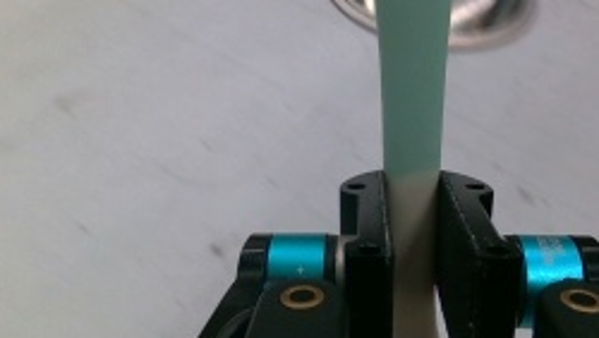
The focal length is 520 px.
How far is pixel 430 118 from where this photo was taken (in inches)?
3.53

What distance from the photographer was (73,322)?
8.02 inches

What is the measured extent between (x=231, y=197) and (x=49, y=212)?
7.6cm

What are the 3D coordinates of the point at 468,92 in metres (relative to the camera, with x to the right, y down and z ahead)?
(0.096, -0.044, 0.288)

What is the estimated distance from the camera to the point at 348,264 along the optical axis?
0.249 ft

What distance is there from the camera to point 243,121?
0.890 feet

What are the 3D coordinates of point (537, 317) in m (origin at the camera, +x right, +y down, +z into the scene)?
(0.032, 0.020, 0.065)

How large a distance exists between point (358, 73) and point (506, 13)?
119 millimetres

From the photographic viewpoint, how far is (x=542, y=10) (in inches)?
13.48

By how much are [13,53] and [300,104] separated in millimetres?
158

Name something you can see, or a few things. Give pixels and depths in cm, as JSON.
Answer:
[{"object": "slim spatula", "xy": [413, 49], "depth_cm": 8.5}]

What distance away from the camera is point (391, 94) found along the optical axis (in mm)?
89

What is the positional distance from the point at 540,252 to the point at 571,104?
0.25 m

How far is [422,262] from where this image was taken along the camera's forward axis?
0.318 feet

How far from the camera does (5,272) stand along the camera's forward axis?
21.7cm

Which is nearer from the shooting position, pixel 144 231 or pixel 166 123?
pixel 144 231

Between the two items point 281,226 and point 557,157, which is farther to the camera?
point 557,157

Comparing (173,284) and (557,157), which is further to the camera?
(557,157)
